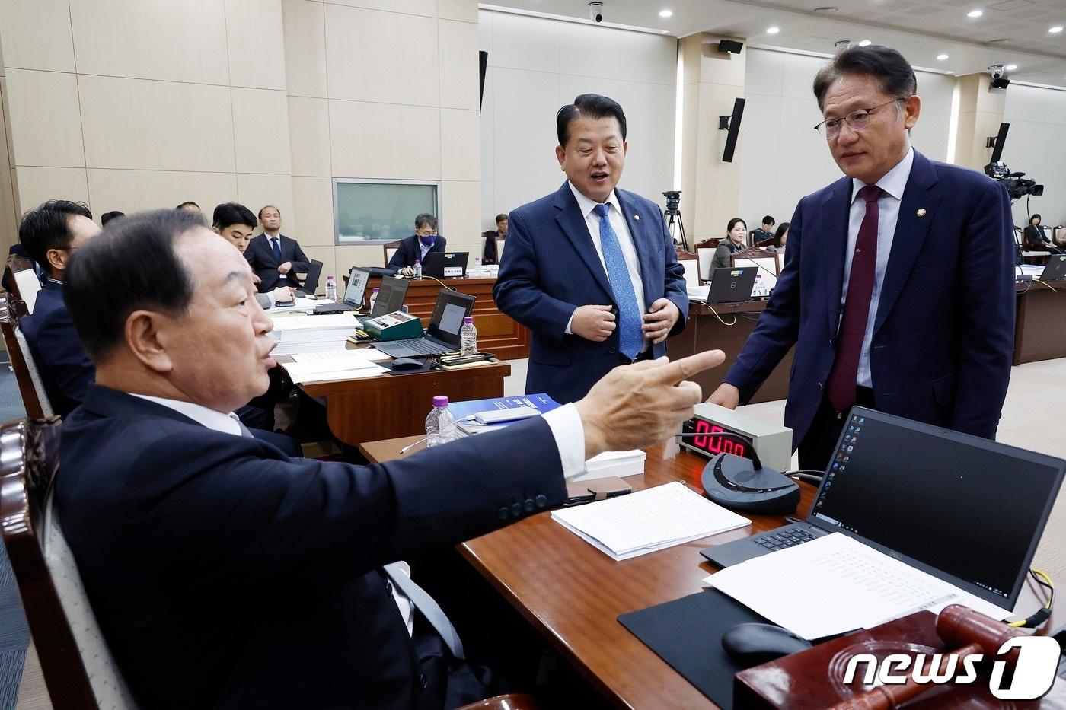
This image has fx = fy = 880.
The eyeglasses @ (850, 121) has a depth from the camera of 5.4 ft.
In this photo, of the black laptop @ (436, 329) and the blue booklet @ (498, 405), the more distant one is the black laptop.
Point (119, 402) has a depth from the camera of 3.4 ft.
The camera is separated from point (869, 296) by 5.5 ft.
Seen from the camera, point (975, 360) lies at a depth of 5.3 ft.
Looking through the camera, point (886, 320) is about 5.4 ft away.
